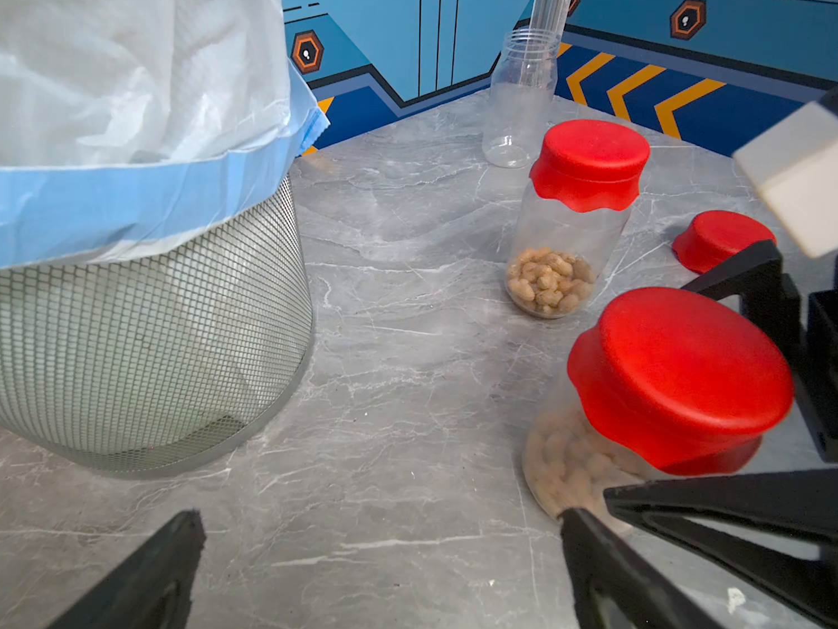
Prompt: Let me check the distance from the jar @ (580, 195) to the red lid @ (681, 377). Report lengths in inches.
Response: 5.7 in

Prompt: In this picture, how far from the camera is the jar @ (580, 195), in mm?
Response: 247 mm

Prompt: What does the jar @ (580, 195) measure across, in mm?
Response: 71 mm

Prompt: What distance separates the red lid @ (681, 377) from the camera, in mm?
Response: 140 mm

